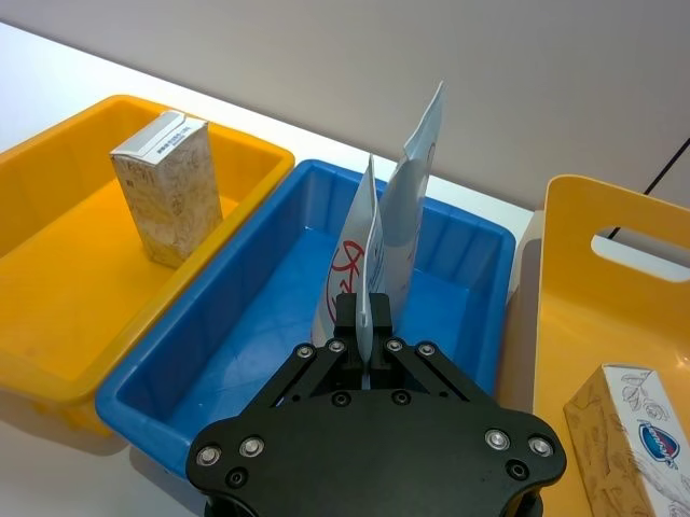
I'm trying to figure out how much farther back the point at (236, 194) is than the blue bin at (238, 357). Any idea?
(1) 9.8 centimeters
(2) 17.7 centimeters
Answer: 1
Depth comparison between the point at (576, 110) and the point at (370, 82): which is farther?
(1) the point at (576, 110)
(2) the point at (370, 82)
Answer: 2
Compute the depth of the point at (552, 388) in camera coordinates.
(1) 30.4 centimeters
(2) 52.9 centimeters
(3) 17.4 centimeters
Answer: 1
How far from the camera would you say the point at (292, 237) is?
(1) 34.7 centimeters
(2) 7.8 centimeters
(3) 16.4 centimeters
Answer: 1
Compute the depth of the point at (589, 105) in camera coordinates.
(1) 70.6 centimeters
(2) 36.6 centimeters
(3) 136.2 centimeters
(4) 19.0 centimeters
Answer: 2
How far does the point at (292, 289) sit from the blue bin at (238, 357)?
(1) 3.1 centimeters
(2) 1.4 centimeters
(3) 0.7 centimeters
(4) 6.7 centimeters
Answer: 4
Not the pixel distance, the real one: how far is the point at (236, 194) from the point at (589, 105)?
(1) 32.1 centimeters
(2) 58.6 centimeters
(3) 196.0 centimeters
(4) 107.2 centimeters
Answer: 1
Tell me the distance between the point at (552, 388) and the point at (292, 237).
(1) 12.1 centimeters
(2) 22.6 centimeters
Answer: 2
